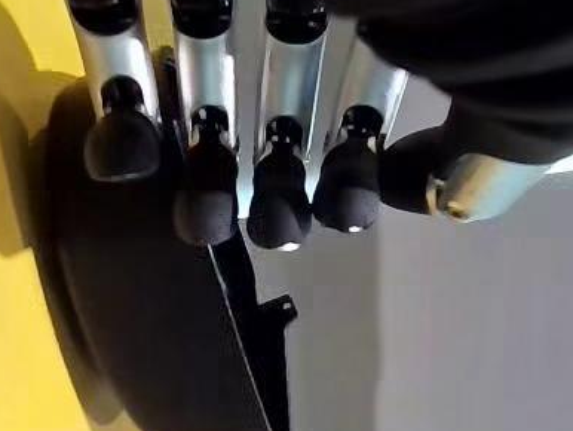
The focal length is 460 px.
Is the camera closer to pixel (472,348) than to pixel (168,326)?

nope

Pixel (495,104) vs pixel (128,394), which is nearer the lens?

pixel (495,104)

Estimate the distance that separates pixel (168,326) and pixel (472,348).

91.9 cm

